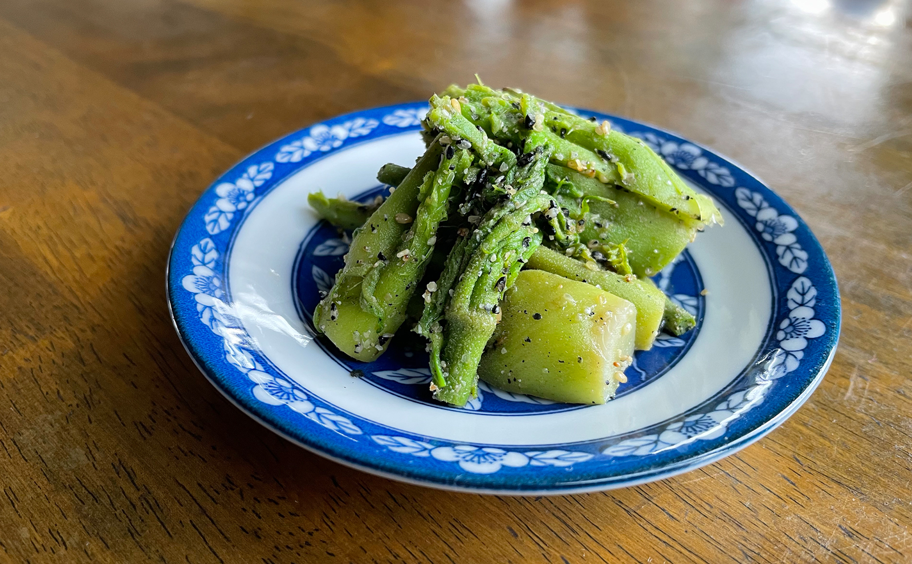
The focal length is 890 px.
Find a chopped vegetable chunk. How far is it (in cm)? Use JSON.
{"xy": [560, 340], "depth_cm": 19.3}
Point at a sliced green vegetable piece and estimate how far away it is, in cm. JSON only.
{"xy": [363, 259], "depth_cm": 20.6}
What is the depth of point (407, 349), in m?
0.211
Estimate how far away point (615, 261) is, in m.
0.214
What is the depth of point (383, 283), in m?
0.201
